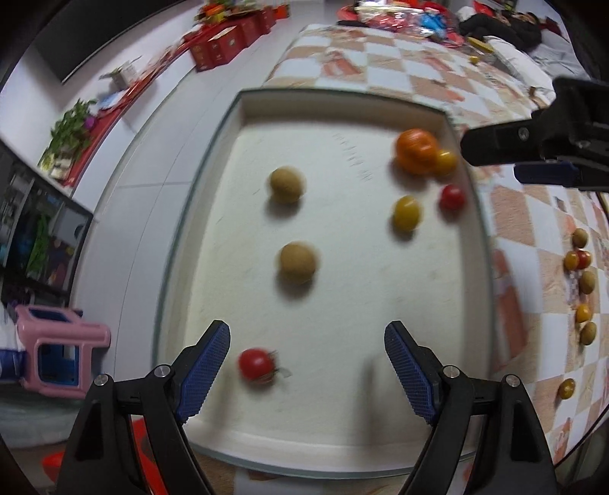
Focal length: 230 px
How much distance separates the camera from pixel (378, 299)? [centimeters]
14.8cm
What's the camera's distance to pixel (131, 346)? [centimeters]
70.3cm
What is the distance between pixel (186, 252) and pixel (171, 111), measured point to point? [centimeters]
161.1cm
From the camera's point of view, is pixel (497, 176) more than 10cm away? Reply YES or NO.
YES
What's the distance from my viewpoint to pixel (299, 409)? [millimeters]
129mm
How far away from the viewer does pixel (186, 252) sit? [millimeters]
147mm
